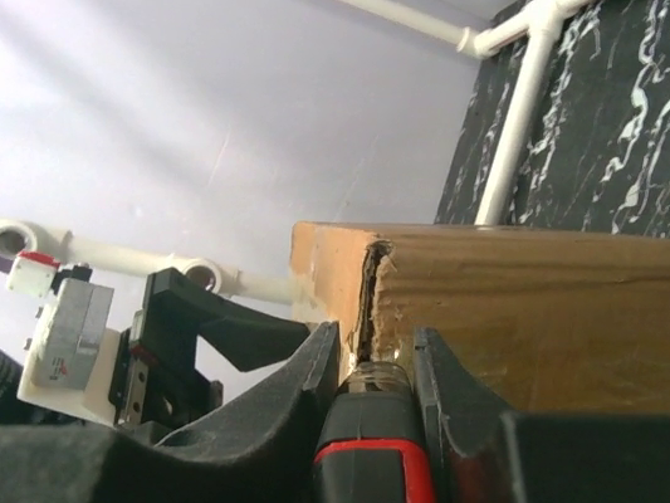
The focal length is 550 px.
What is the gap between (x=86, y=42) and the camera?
76.8 cm

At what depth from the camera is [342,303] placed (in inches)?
9.84

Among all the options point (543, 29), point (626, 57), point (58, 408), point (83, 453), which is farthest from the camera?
point (543, 29)

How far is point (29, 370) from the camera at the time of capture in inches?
10.50

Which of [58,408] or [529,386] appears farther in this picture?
[58,408]

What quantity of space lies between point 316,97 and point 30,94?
0.37 meters

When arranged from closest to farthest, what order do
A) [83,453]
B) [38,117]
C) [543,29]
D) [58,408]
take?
1. [83,453]
2. [58,408]
3. [543,29]
4. [38,117]

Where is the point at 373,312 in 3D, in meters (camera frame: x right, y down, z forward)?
(0.016, 0.024, 0.213)

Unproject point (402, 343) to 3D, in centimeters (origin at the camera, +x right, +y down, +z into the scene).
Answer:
(2.8, 3.7, 21.4)

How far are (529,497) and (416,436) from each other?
5.3 cm

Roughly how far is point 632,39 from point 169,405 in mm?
461

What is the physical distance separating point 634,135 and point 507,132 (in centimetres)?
18.2

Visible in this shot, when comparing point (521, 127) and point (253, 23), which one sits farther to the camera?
point (253, 23)

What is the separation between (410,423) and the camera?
0.285 feet

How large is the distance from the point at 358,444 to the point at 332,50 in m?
0.79

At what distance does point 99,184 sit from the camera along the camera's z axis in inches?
31.31

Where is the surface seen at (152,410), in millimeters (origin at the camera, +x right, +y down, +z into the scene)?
(-105, 94, 332)

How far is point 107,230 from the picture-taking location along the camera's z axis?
80.6 cm

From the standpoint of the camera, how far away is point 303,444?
0.09m

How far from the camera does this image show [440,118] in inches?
32.62

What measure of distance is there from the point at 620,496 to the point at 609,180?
0.46m

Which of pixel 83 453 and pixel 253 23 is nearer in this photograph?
pixel 83 453

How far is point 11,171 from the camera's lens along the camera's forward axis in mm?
779
